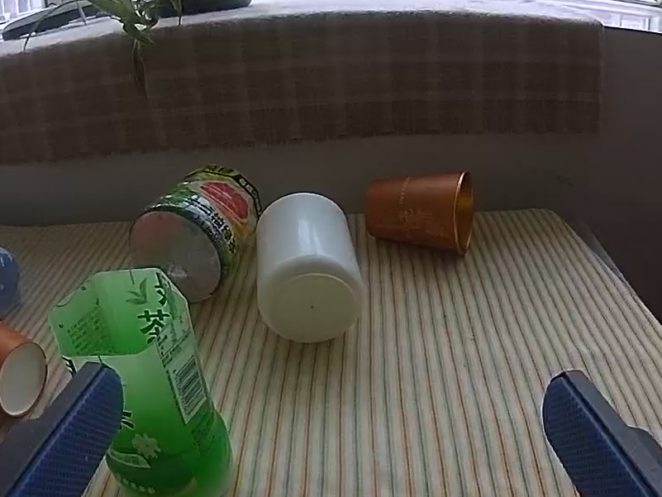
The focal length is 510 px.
### How wide should I open the fingers to get around the white jar at column 307, row 277?
Options: 0.12 m | 0.07 m | 0.21 m
0.07 m

### Is the can at column 196, row 236 or the green bottle at column 150, row 409 the nearer one?
Options: the green bottle | the can
the green bottle

### distance from camera to the white jar at column 307, row 277?
Options: 0.31 m | 0.89 m | 0.53 m
0.31 m

